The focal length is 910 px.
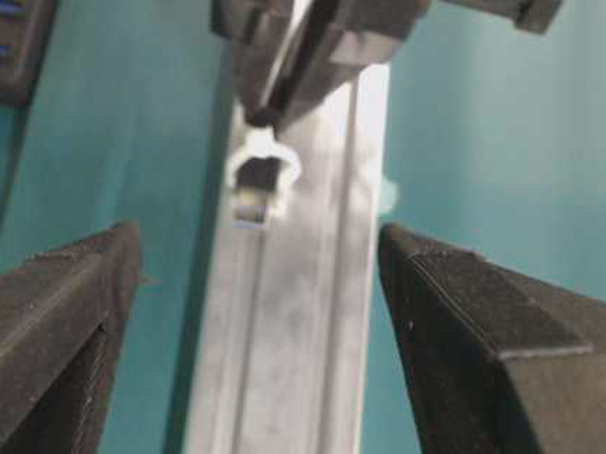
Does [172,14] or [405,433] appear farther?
[172,14]

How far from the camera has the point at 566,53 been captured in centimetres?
40.9

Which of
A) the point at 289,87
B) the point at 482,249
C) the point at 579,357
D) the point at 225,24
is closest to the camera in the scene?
the point at 579,357

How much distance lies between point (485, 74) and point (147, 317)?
0.594 feet

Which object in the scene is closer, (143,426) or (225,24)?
(225,24)

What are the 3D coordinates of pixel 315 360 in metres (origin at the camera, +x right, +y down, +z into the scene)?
(0.004, 0.048, 0.327)

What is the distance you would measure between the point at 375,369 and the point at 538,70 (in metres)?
0.156

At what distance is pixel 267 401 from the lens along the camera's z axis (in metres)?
0.320

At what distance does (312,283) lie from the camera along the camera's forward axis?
13.28 inches

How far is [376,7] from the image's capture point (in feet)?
0.794

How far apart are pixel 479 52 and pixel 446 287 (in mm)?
310

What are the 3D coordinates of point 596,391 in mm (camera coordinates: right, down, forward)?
(26, 15, 81)

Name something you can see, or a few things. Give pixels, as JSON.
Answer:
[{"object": "ring", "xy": [267, 166]}]

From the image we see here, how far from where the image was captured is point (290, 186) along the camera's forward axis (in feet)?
1.149

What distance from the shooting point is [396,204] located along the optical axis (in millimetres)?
375

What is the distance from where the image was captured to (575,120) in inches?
15.63

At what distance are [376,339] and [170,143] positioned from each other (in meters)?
0.117

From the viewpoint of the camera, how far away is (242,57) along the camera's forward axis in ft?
0.891
